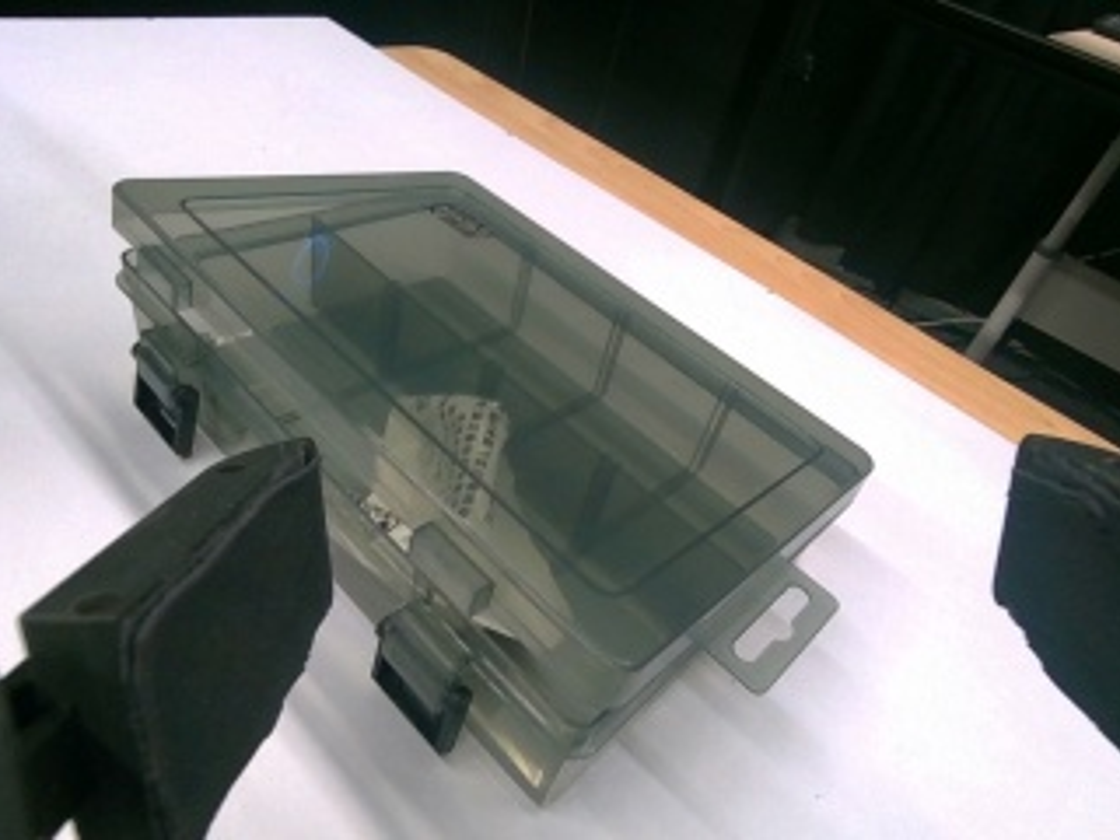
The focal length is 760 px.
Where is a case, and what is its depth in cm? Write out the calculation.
Location: (586, 488)
Endpoints: (119, 233), (770, 682)
Apparent span = √((770 − 119)² + (682 − 233)²) = 791 px
Real span ≈ 21.2 cm
Distance from the camera = focal length × real span ÷ apparent span = 760 × 21.2 ÷ 791 = 20.4 cm
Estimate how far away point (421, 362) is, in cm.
25.3
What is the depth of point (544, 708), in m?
0.151
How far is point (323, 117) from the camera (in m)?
0.429
